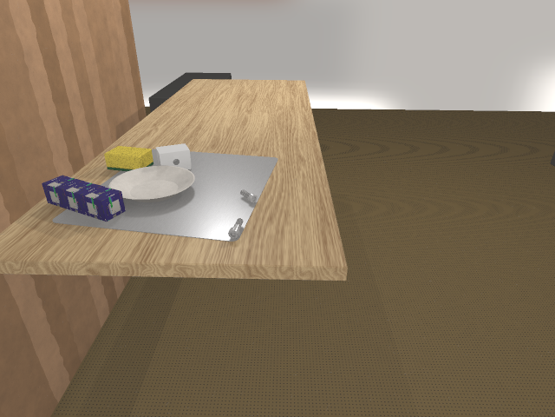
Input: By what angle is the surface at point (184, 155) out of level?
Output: 90°
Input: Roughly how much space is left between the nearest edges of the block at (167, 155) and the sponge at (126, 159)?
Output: 0.7 in
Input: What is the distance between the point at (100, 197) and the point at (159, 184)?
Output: 6.5 in
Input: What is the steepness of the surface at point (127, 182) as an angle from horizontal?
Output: 30°
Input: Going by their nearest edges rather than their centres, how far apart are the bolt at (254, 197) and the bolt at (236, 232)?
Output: 3.3 in
